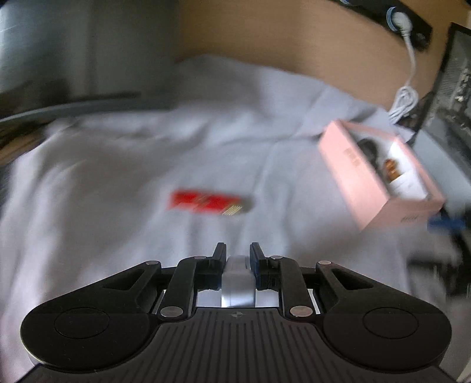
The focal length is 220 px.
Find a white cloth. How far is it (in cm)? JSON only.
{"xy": [117, 183], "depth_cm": 24.4}
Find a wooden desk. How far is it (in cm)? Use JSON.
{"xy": [280, 38], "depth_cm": 31.9}
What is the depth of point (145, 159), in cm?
28.5
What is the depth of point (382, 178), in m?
0.377
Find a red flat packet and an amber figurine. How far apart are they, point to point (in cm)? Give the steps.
Red flat packet: pixel (205, 203), depth: about 25.5 cm
Amber figurine: pixel (393, 171), depth: about 36.1 cm
Offset across the image: about 35.8 cm
Depth offset = 36.1 - 25.5 = 10.6 cm
Distance = sqrt(offset across the image^2 + depth offset^2) = sqrt(35.8^2 + 10.6^2) = 37.3 cm
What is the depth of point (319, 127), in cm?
37.9
